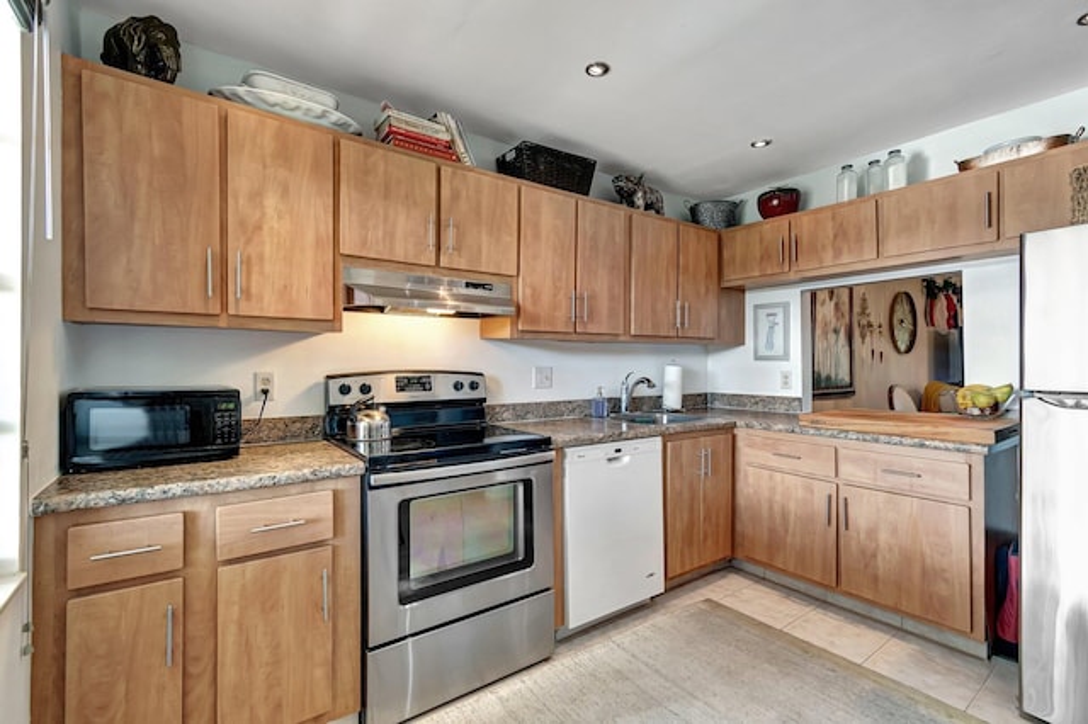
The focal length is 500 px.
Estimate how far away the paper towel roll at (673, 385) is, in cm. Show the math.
Endpoints: (672, 364), (672, 411)
Physical size ≈ 32.4 cm
Size in the image = 411 − 364 = 47 px
Depth = focal length × physical size ÷ size in the image = 500 × 32.4 ÷ 47 = 344.7 cm
